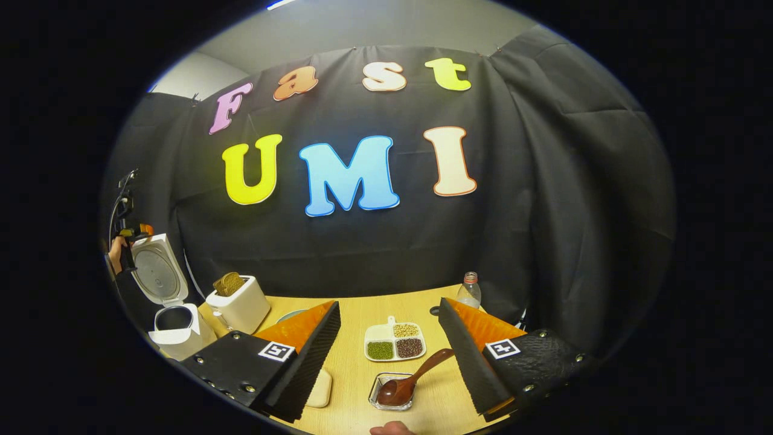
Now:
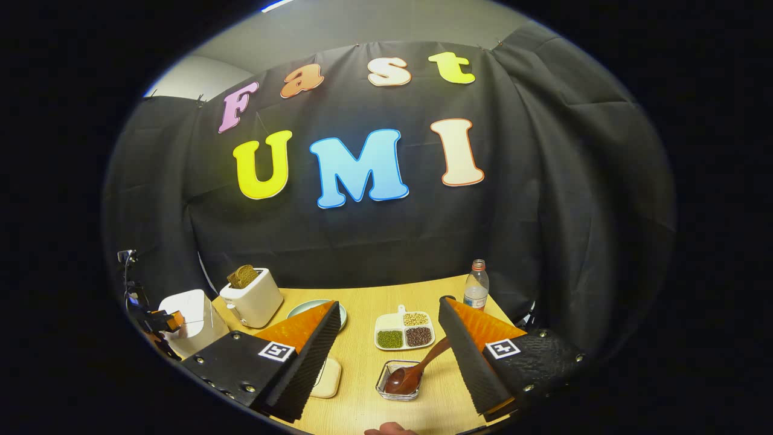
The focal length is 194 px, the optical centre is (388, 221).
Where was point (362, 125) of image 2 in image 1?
[354, 131]
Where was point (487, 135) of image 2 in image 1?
[480, 144]
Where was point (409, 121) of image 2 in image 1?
[402, 128]
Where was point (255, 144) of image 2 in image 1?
[244, 147]
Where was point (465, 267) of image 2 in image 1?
[456, 278]
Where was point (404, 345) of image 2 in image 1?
[395, 357]
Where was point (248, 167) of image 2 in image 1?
[236, 170]
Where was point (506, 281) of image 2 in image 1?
[497, 291]
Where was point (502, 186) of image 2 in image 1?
[494, 197]
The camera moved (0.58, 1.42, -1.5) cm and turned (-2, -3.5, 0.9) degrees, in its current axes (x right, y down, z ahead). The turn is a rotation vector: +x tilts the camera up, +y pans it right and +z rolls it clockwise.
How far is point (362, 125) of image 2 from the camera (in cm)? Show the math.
Same point in image 1: (354, 131)
Lens distortion: too large to triangulate
Depth ≈ 67.3 cm
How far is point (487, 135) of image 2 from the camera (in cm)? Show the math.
Same point in image 1: (480, 144)
Lens distortion: too large to triangulate
Depth ≈ 66.8 cm
